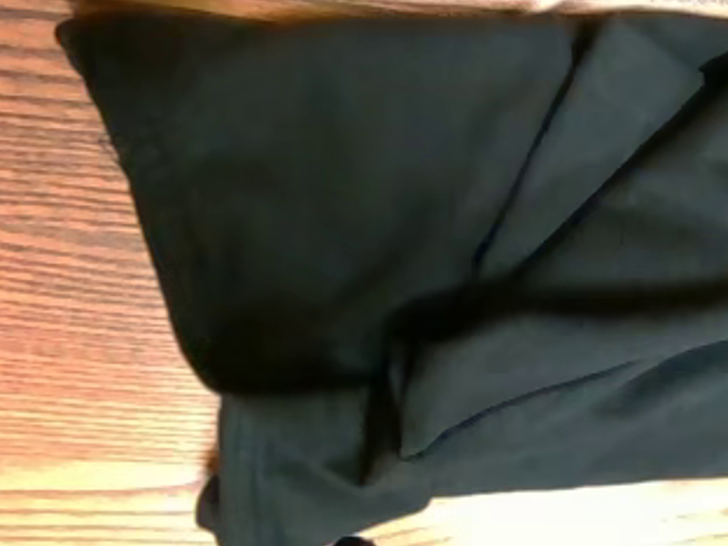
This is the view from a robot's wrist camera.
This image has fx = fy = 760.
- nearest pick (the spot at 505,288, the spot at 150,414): the spot at 505,288
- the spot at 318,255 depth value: 23.8 centimeters
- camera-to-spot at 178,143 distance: 22.4 centimeters
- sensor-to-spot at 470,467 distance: 26.9 centimeters
